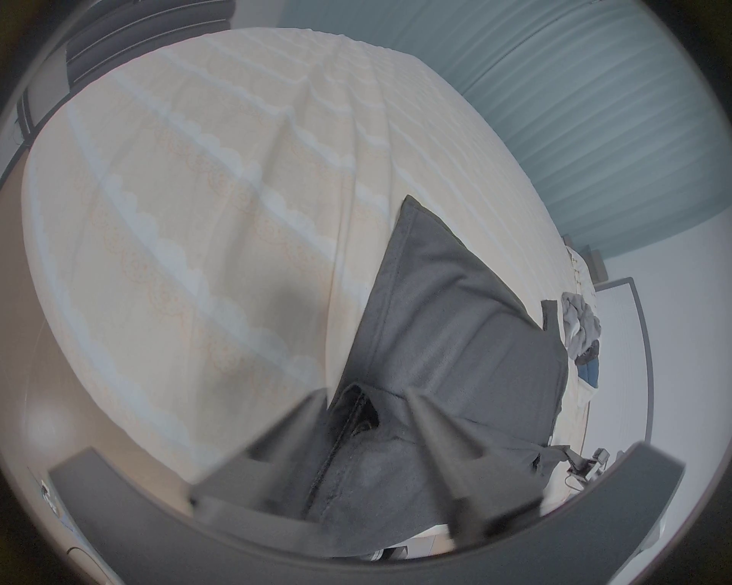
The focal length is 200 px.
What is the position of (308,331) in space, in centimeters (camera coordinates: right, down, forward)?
(-3.6, 2.4, 12.1)

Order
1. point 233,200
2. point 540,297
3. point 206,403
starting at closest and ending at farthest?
point 206,403
point 233,200
point 540,297

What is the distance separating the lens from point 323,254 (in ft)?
0.449

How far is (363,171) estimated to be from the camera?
171mm

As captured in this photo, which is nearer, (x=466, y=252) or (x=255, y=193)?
(x=255, y=193)

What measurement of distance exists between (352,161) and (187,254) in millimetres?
155

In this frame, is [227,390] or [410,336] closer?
[227,390]

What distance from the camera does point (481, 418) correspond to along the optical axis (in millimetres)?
164

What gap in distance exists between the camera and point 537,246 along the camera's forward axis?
0.448 meters

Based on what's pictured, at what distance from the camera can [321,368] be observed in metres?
0.119

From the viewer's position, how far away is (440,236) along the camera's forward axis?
0.178 m

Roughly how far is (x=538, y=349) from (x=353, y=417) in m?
0.345

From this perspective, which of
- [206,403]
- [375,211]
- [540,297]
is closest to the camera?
[206,403]

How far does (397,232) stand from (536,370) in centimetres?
32.4

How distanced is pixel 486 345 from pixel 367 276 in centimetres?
14.4

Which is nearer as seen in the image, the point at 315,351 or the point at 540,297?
the point at 315,351

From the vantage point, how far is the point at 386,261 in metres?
0.153

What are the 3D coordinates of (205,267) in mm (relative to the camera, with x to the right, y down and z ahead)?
(-94, -15, 97)

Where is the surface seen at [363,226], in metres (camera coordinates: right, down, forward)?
(-0.001, -0.054, 0.155)

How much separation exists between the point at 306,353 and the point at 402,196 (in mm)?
174

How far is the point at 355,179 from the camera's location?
16.2 cm

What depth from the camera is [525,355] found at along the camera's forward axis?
22.9cm
